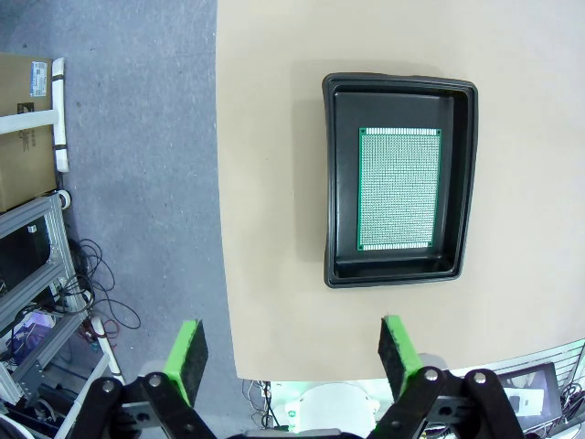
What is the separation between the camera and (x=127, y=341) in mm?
1485

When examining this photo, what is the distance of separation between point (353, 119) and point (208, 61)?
3.155 ft

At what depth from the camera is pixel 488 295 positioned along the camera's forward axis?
0.343m

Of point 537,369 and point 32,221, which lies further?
point 32,221

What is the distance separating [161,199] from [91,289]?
0.635m

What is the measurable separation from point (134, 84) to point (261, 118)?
3.449 ft

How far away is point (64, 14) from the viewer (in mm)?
929

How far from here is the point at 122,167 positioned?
46.14 inches

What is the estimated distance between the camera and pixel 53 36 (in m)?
0.961

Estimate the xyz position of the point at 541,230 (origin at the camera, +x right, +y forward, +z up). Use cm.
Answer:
(29.8, 31.2, -0.8)

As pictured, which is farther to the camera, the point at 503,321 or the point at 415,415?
the point at 503,321

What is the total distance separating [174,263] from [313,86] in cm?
119.7

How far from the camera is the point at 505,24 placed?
238 mm

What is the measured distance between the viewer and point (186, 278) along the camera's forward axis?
1336 millimetres

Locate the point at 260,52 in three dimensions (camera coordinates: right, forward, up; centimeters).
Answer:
(-2.8, 26.0, 14.9)

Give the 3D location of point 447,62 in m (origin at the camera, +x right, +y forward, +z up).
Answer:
(0.145, 0.258, 0.150)

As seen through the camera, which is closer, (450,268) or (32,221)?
(450,268)

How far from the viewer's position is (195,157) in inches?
45.53

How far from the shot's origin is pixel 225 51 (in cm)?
25.9

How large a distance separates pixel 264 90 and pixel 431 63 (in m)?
0.156

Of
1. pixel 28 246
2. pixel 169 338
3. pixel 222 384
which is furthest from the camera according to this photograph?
pixel 222 384

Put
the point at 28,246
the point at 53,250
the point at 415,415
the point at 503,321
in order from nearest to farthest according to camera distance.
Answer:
the point at 415,415 → the point at 503,321 → the point at 28,246 → the point at 53,250

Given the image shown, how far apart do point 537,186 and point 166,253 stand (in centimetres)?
129.1
